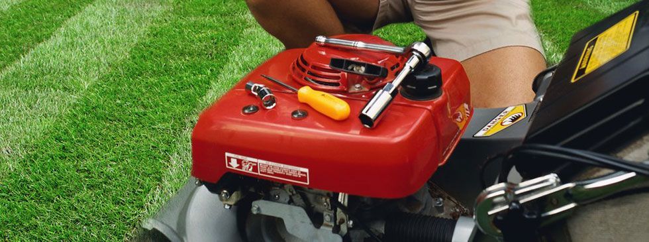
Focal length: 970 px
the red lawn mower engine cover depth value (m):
1.21
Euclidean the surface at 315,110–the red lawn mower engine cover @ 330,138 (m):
0.06
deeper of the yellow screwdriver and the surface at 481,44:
surface at 481,44
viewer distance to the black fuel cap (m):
1.25
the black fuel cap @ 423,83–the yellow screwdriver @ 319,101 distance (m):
0.14
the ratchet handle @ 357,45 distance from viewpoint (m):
1.32
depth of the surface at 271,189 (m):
1.37
